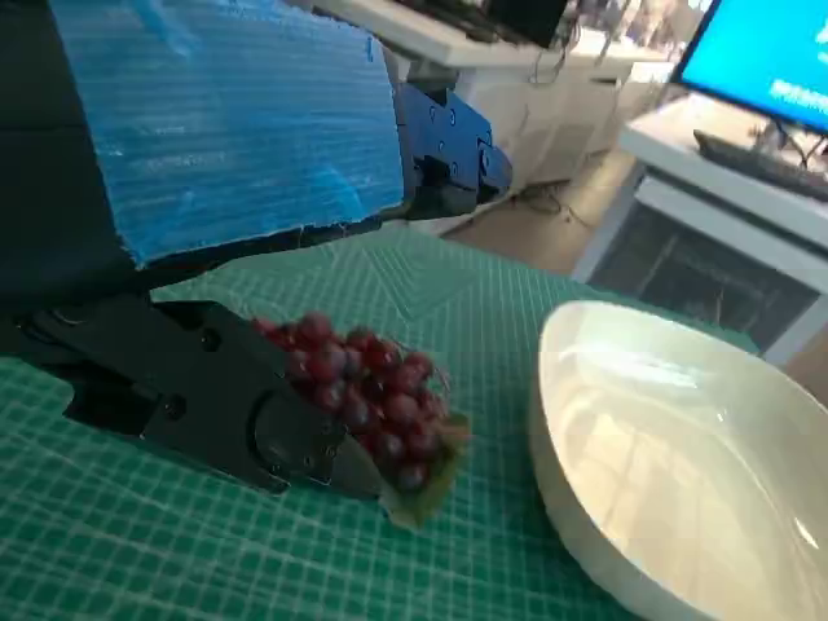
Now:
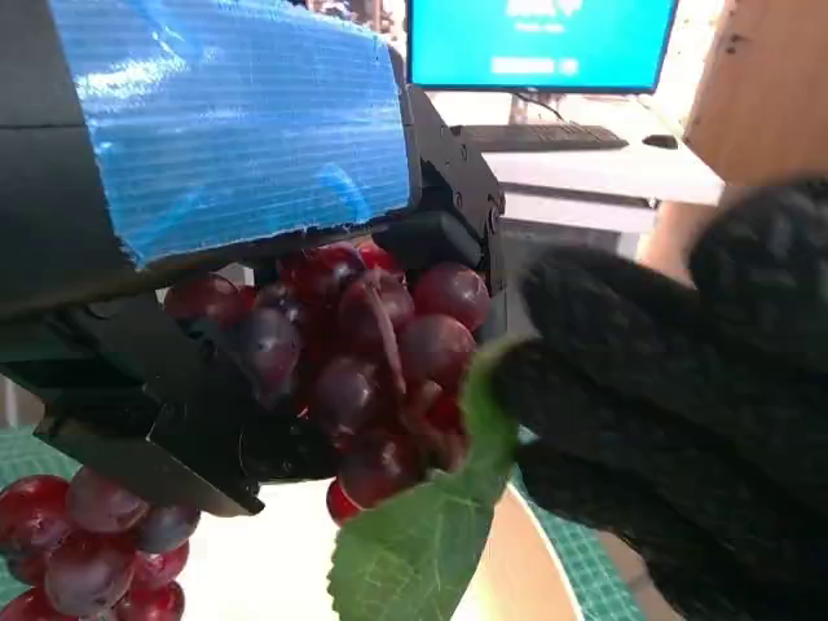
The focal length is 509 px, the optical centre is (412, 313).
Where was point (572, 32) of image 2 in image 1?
out of view
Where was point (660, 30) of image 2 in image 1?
out of view
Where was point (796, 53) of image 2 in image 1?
out of view
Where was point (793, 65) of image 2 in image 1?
out of view
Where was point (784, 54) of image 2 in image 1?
out of view
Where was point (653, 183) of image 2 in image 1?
out of view
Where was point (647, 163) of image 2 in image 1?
out of view
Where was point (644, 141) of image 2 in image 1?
out of view
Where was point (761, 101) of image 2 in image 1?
out of view
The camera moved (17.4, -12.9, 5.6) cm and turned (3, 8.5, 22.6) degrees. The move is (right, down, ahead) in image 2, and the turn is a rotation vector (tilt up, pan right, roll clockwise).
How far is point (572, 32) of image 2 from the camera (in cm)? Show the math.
Match in image 1: out of view, so can't triangulate
Depth ≈ 109.3 cm
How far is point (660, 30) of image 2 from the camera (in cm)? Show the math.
Match in image 1: out of view, so can't triangulate
Depth ≈ 105.7 cm
